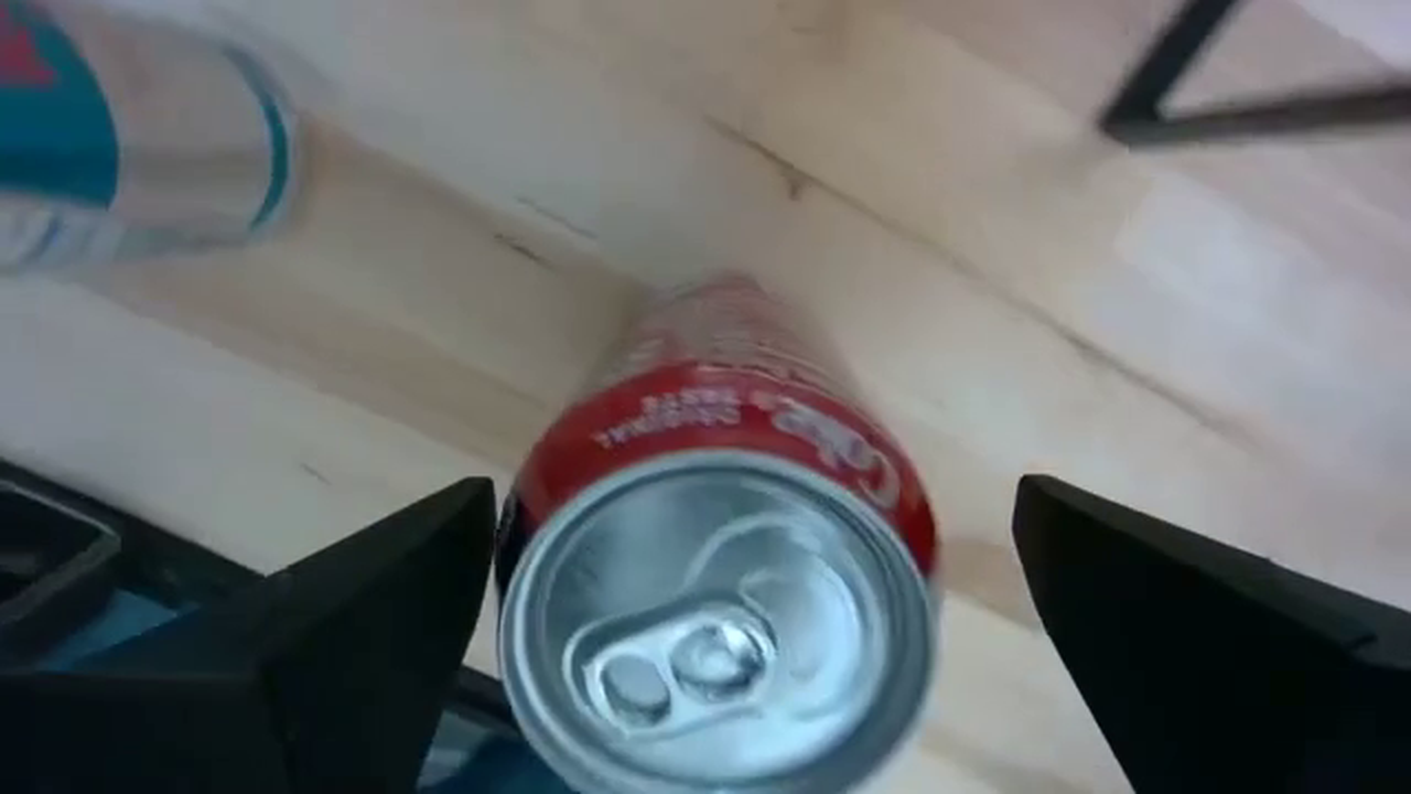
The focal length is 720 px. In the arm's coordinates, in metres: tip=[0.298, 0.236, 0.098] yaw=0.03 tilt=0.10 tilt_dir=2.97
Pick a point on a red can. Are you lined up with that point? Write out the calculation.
Red can: pixel (717, 594)
Going straight down, the gripper lands at: (776, 517)
Offset right in the image ≈ -0.007 m
Offset up in the image ≈ 0.003 m
Image right, in the arm's axes = (cos(yaw), sin(yaw)) = (cos(0.03), sin(0.03)) = (1.000, 0.030)
Image up, in the arm's axes = (-sin(yaw), cos(yaw)) = (-0.030, 1.000)
Move = offset right × image right + offset up × image up = -0.007 × (1.000, 0.030) + 0.003 × (-0.030, 1.000) = (-0.007, 0.003) m
Target = tip + move = (0.298, 0.236) + (-0.007, 0.003) = (0.291, 0.239) m
Length of the move = √((-0.007)² + 0.003²) = 0.008 m
Lined up (within 0.02 m)? 0.008 < 0.02, so yes
